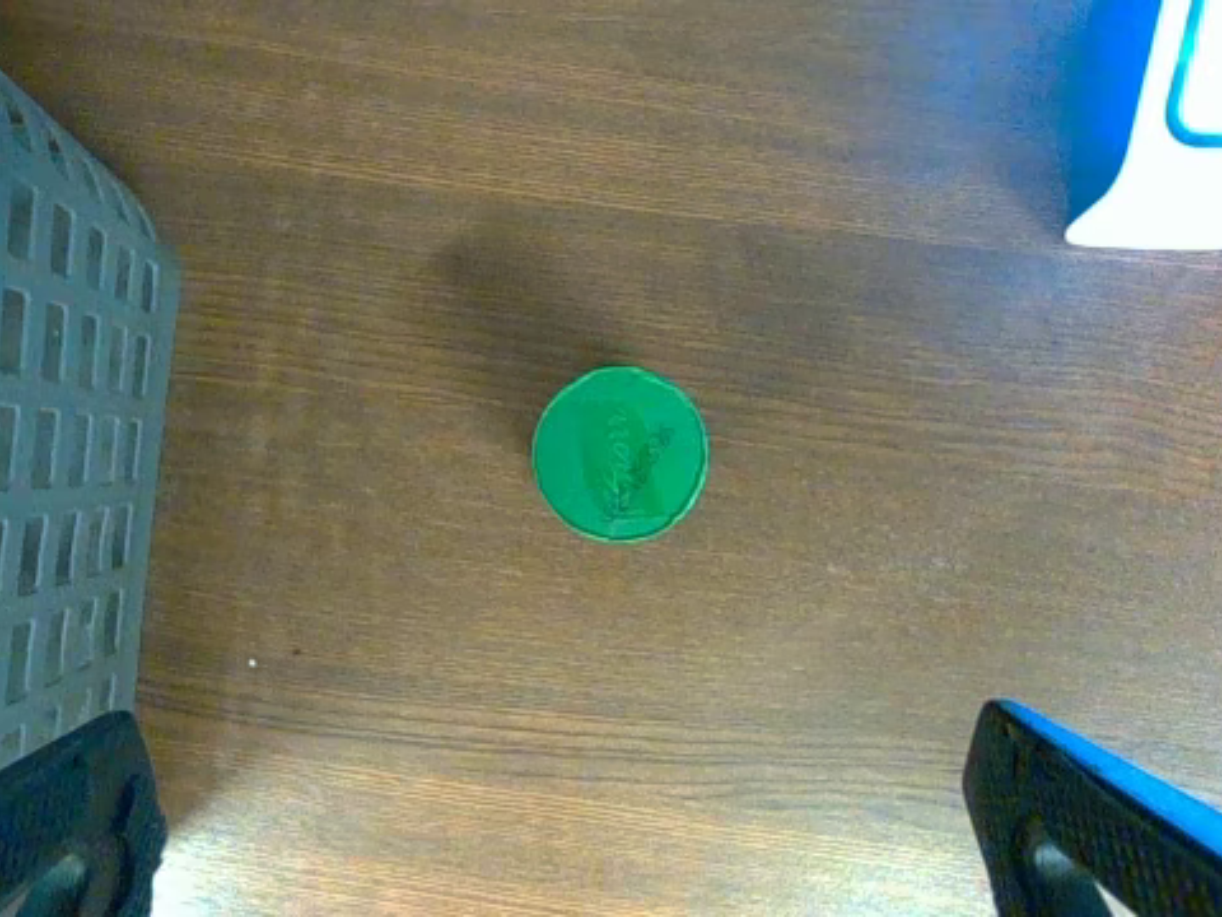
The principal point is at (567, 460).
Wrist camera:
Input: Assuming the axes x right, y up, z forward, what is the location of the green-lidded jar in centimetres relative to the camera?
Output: (2.1, 0.7, 31.1)
